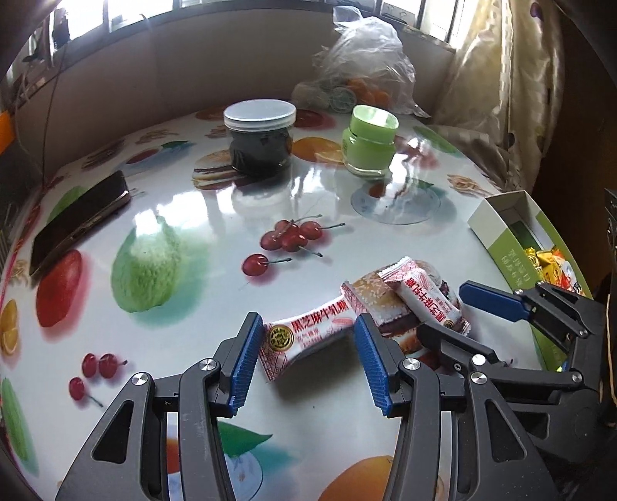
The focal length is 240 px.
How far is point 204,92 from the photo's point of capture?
328 mm

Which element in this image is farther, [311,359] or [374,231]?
[374,231]

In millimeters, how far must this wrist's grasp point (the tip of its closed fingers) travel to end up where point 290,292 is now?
27

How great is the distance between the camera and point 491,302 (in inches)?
5.03

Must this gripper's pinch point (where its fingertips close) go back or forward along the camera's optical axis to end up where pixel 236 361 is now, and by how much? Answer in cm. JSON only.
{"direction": "back", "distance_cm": 5.1}

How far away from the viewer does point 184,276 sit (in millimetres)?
151

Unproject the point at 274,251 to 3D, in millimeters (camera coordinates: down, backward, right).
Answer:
(-5, -170, -23)

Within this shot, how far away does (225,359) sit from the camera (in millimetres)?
80

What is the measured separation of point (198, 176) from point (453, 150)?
1.279ft

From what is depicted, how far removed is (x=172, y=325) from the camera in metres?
0.130

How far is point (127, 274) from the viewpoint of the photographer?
0.145m

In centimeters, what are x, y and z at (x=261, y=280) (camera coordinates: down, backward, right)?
(1.4, -15.5, -3.0)

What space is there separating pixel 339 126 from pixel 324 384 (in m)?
0.330

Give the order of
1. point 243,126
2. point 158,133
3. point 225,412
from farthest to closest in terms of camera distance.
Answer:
1. point 158,133
2. point 243,126
3. point 225,412

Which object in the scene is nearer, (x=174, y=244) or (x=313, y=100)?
(x=174, y=244)

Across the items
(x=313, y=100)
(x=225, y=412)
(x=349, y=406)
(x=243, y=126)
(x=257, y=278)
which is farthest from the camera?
(x=313, y=100)

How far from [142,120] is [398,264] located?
18.64 inches

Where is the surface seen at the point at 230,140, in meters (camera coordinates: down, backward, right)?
(-0.151, -0.264, -0.098)

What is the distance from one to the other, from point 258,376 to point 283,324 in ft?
0.114

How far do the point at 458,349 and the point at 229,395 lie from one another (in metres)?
0.113

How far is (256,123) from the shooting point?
0.593 ft

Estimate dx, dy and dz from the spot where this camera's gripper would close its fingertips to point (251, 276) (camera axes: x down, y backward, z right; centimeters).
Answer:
(-2.3, -2.6, -3.7)

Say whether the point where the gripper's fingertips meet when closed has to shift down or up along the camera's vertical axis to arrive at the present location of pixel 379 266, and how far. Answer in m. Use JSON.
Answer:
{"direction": "up", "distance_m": 0.029}

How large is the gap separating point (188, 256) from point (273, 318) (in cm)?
8.1

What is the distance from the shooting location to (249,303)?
145 mm

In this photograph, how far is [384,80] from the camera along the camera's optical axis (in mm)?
292

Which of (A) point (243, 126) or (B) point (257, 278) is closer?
(B) point (257, 278)
